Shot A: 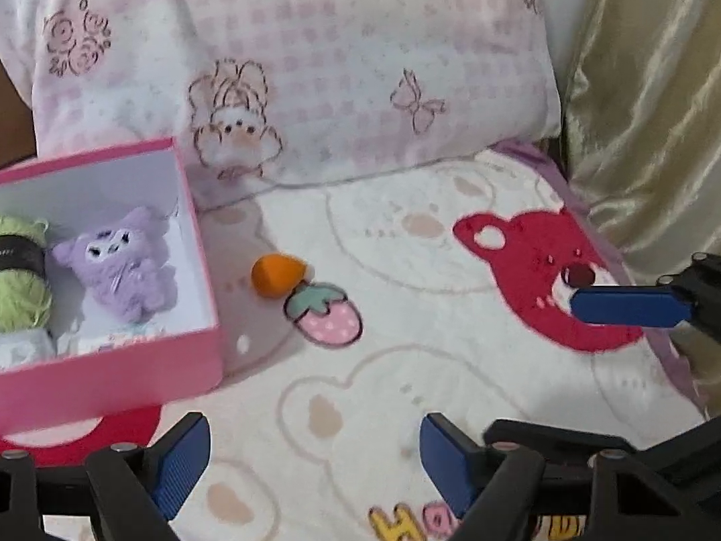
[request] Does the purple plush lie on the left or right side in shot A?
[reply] left
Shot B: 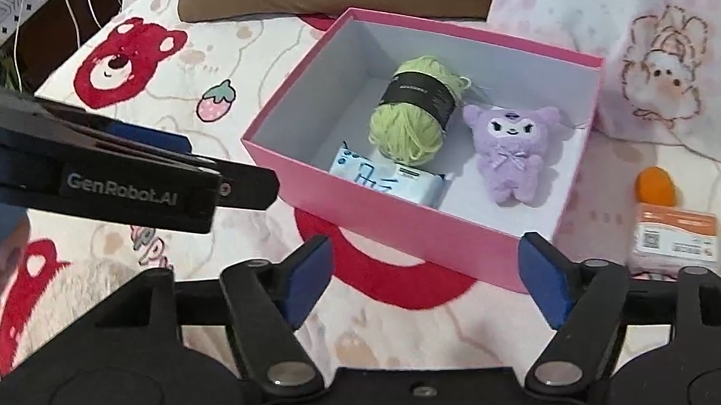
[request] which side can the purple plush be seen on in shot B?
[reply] right
